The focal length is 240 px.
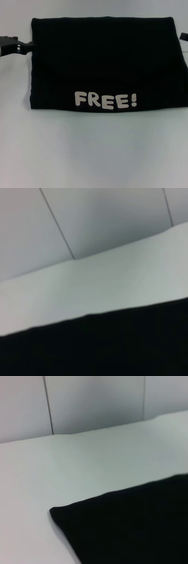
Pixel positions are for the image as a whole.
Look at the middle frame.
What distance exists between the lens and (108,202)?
0.771m

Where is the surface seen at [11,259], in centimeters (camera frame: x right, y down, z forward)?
(-33.0, -9.0, 96.3)

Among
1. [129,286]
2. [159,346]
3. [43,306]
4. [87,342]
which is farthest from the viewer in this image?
[43,306]

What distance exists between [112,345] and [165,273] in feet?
0.760

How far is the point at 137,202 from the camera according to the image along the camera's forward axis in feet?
2.481

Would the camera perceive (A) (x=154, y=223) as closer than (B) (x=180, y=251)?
No

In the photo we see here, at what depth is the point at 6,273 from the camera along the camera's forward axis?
1.008 meters

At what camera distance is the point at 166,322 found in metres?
0.418

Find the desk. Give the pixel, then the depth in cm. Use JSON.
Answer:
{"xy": [99, 286], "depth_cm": 64.0}

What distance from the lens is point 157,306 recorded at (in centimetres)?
46.8

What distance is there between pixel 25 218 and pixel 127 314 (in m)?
0.564

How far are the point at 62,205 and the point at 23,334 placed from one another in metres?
0.447

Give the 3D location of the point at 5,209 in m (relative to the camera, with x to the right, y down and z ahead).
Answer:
(-0.309, -0.254, 0.848)

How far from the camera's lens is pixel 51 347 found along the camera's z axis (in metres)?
0.495

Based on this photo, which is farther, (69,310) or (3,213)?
(3,213)

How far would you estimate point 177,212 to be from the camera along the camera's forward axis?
751mm

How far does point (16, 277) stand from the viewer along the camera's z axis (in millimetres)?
1011

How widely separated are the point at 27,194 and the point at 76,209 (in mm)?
170
